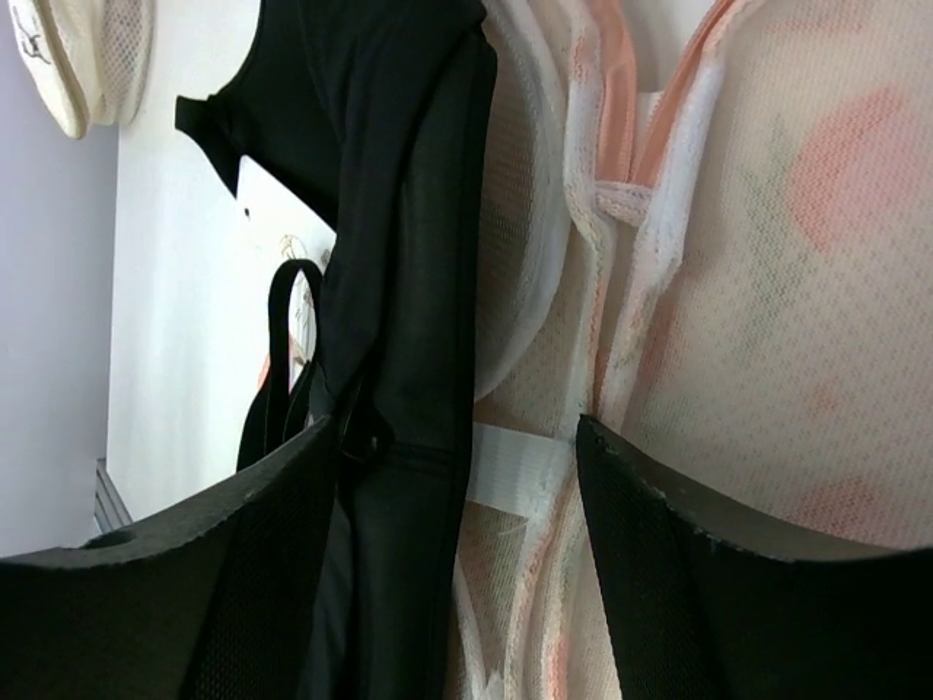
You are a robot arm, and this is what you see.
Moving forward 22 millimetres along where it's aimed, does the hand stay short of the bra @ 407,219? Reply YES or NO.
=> YES
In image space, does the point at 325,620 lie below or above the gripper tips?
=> below
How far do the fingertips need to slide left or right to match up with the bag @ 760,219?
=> 65 millimetres right
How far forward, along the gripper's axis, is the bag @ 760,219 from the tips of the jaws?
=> about 19 millimetres
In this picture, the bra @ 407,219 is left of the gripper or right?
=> left
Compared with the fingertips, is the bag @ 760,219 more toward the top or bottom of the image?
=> top
